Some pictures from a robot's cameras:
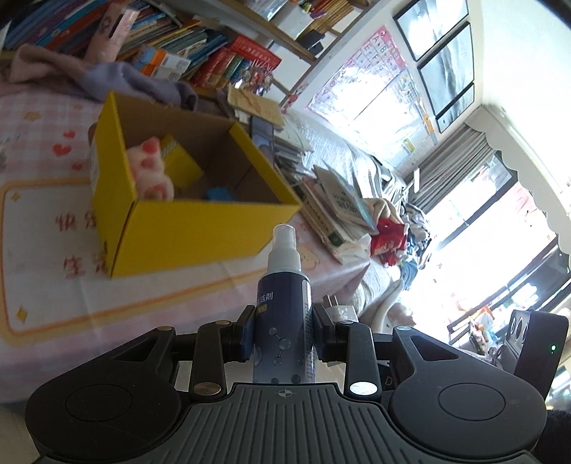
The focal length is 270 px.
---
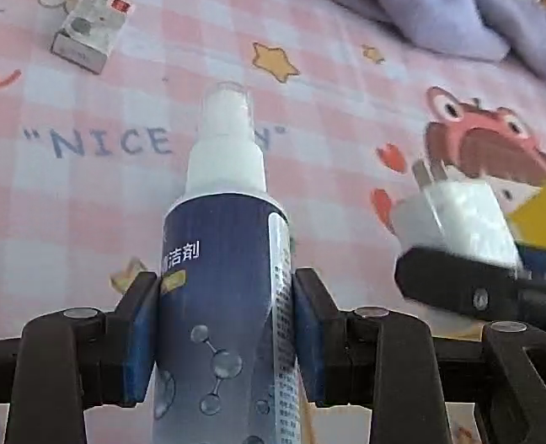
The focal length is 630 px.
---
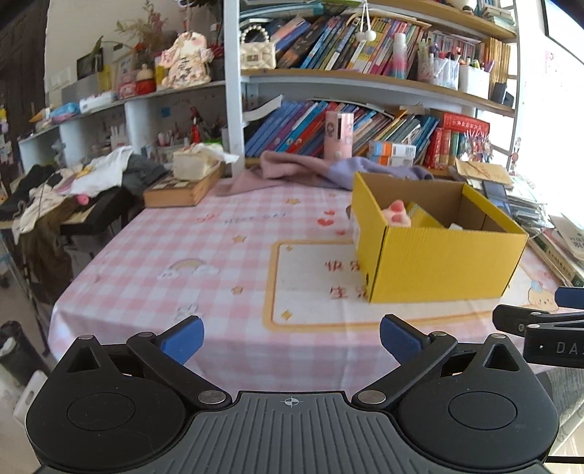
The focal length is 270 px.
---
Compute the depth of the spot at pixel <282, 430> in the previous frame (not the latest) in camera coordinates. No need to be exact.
roughly 117 millimetres
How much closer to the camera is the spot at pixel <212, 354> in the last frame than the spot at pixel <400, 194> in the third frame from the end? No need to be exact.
2309 millimetres
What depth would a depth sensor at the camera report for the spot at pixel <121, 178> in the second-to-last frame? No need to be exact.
roughly 291 millimetres
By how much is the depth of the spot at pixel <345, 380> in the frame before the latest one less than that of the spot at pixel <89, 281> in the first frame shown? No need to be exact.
116 millimetres
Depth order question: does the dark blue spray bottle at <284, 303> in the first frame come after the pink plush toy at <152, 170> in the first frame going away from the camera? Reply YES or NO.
NO
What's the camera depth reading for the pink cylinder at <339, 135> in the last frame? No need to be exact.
roughly 711 millimetres
